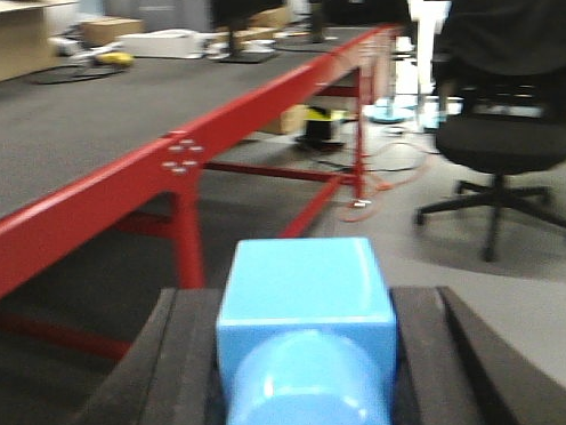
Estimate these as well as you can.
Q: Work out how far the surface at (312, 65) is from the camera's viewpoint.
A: 1.744 m
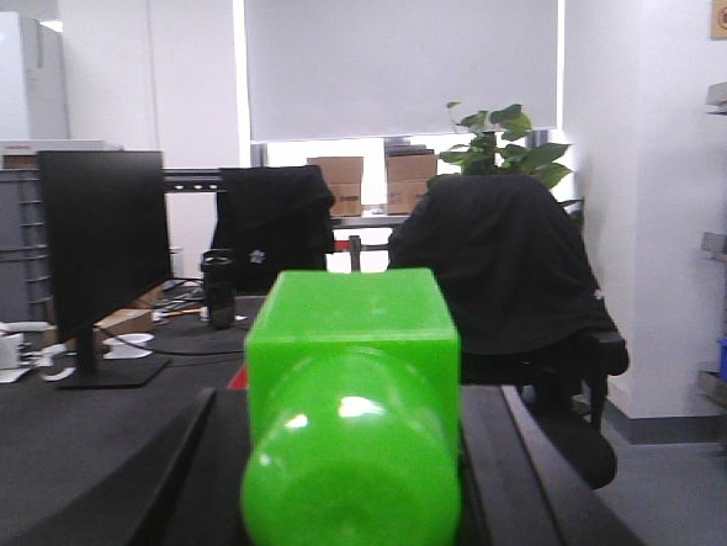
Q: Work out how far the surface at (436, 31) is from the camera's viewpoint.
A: 3.081 m
